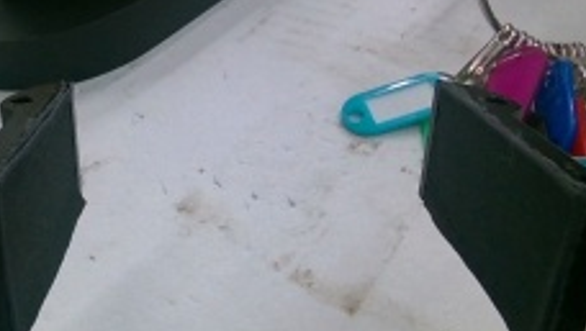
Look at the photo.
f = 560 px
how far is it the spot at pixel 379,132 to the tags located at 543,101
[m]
0.061 metres
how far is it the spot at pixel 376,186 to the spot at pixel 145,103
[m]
0.111 metres
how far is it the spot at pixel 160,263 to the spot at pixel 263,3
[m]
0.176 metres
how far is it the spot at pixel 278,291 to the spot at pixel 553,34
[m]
0.194 metres
